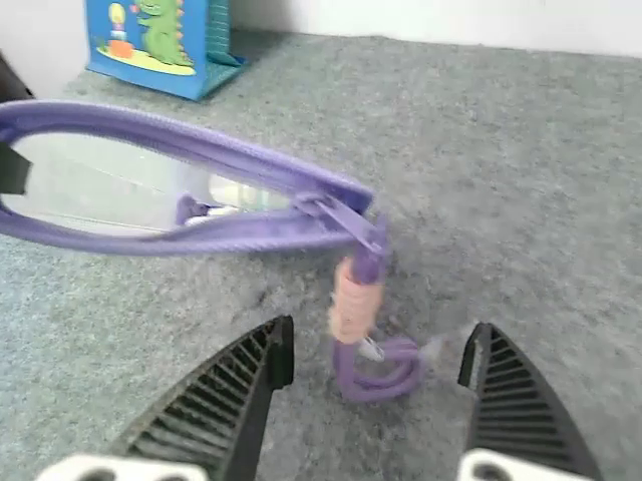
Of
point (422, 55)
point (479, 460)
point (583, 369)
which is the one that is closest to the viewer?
point (479, 460)

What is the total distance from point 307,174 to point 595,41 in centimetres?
36.5

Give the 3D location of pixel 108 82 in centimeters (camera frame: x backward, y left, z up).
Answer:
(-55.5, 27.1, 19.4)

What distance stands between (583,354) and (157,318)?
25.9 centimetres

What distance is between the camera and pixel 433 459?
0.218 meters

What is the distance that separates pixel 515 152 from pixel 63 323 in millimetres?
348

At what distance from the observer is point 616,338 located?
234mm

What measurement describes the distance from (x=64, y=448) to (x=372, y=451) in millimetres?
181

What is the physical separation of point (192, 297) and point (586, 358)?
242 millimetres

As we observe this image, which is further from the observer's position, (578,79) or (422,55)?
(422,55)

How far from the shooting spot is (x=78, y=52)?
2.678 ft

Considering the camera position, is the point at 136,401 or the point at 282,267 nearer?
the point at 136,401

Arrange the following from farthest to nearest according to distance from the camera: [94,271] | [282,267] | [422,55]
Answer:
[422,55] > [94,271] > [282,267]

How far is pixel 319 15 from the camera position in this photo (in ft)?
1.624

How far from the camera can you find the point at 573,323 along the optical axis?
9.59 inches

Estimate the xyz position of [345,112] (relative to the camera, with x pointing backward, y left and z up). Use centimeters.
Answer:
(-40.7, -1.4, 11.6)

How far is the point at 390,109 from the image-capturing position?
0.395 m

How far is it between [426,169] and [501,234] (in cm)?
8.0

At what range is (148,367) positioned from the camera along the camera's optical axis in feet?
0.939

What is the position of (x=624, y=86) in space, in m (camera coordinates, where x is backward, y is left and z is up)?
(-0.347, -0.225, 0.119)

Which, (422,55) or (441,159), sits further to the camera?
(422,55)

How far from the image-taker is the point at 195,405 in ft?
0.303

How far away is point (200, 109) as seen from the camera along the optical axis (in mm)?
467
